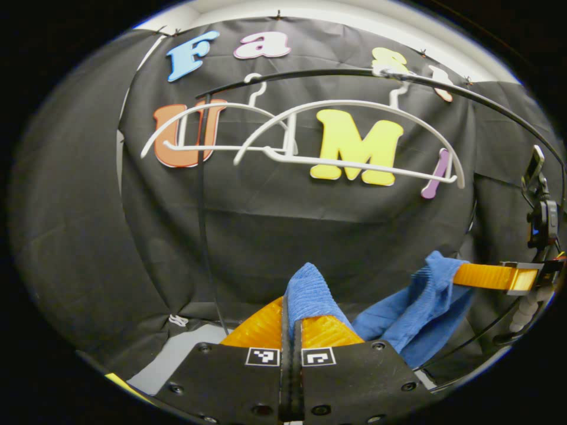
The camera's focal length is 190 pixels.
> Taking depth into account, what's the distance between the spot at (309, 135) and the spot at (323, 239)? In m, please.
They're about 0.435m apart.
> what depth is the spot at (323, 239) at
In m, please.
Estimated at 0.697m.
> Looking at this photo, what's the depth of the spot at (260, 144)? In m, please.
Roughly 0.587m from the viewpoint.
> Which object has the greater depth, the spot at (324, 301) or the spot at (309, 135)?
That's the spot at (309, 135).
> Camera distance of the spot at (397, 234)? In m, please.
The camera is 0.669m from the spot at (397, 234).
